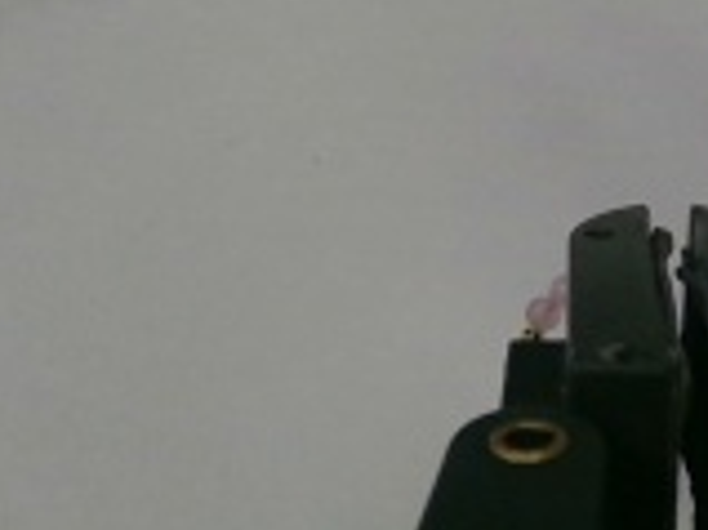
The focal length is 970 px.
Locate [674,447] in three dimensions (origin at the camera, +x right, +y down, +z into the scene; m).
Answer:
(0.025, 0.015, 0.075)

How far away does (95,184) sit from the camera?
0.778ft

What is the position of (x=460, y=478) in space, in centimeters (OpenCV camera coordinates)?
(0.8, 1.5, 6.9)

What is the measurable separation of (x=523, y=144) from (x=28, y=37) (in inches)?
5.57

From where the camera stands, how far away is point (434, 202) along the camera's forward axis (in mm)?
203

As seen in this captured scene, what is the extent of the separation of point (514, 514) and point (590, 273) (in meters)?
0.032

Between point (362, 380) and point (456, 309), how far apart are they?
0.87 inches

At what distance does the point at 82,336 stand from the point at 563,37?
12.0cm

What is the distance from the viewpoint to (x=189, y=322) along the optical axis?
20.9cm

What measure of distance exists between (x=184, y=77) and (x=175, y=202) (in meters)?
0.037

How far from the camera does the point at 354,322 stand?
0.195 m

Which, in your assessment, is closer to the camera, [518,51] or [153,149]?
[518,51]

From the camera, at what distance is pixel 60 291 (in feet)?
0.735

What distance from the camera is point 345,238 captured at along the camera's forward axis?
20.6cm

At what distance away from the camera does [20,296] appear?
8.95 inches

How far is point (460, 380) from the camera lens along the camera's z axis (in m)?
0.181

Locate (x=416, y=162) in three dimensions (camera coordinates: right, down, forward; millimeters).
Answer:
(14, -22, 210)

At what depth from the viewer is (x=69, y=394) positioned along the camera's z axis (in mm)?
210
